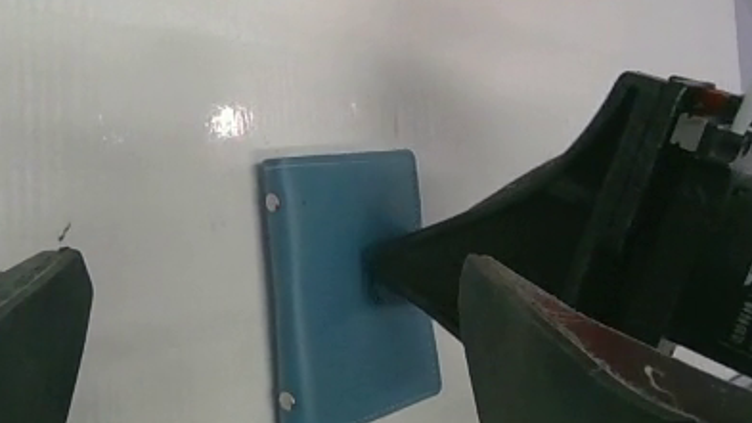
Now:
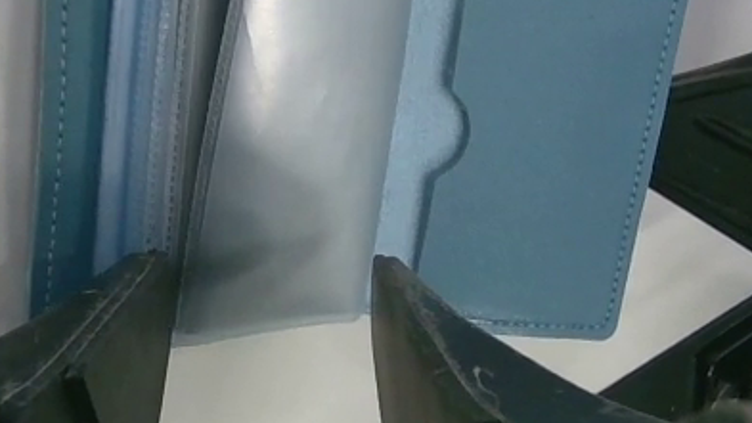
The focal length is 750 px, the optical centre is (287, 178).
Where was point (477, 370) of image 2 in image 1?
on the gripper
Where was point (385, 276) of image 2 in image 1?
on the gripper
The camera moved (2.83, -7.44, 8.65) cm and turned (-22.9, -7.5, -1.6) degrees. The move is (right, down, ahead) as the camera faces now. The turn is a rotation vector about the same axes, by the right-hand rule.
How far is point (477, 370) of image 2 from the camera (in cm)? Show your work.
In image 1: it moves with the camera, so can't triangulate
Depth by eye ≈ 8.5 cm
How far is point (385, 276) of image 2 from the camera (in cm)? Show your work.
In image 1: it moves with the camera, so can't triangulate
Depth by eye ≈ 12.8 cm
